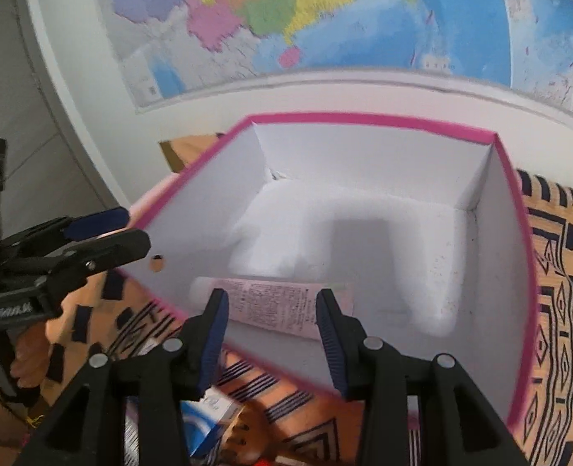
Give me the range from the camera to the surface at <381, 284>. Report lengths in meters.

0.219 m.

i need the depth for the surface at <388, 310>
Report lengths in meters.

0.201 m.

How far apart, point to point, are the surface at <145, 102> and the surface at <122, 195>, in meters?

0.913 m.

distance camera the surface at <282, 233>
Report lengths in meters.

0.294 m.

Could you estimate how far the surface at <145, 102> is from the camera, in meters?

0.515 m.

